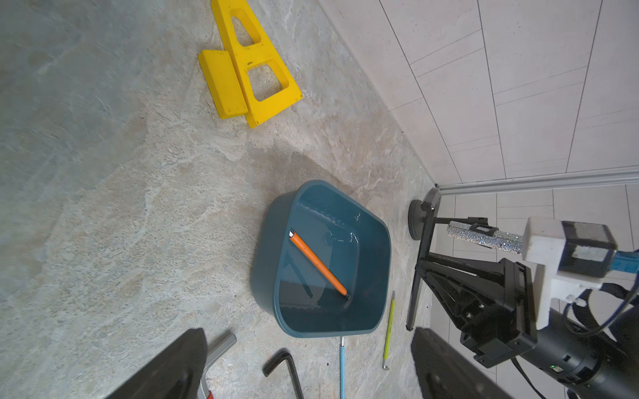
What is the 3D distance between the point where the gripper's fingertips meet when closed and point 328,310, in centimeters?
27.6

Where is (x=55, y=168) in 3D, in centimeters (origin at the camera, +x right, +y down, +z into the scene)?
(-17.8, -2.8, 15.5)

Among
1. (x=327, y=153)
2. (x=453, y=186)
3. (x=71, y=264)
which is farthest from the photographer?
(x=453, y=186)

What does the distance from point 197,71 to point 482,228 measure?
0.60 metres

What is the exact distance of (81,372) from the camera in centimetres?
16.0

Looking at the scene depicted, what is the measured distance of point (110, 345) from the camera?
17.2 centimetres

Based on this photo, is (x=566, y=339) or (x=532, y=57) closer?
(x=566, y=339)

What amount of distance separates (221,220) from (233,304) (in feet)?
0.29

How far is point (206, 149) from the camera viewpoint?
22.9 cm

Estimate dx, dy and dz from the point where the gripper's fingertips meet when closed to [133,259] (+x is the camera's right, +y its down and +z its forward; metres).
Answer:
(-0.146, -0.012, 0.089)

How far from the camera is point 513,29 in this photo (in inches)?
14.35

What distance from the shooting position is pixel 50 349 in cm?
15.0

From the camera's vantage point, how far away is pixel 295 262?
30.7 centimetres

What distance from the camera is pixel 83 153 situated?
165 millimetres

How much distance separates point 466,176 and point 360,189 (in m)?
0.54

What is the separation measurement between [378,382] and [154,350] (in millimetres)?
456

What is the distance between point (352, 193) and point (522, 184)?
659mm

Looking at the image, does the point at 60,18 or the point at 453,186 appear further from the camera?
the point at 453,186

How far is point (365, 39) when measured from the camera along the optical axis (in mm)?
422

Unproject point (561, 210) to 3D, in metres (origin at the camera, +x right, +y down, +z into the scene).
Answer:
(0.734, 0.002, 0.649)

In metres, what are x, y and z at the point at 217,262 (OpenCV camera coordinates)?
(-0.098, 0.052, 0.234)

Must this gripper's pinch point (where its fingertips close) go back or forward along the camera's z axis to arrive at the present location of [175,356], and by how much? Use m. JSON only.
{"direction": "back", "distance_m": 0.021}

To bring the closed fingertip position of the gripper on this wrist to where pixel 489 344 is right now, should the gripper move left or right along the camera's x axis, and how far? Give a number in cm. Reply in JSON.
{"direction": "right", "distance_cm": 17.9}

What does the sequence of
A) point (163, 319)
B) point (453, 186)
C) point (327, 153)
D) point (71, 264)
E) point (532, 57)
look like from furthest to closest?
point (453, 186) → point (532, 57) → point (327, 153) → point (163, 319) → point (71, 264)

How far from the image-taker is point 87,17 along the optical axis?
0.555 ft

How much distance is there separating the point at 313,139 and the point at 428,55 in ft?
0.96
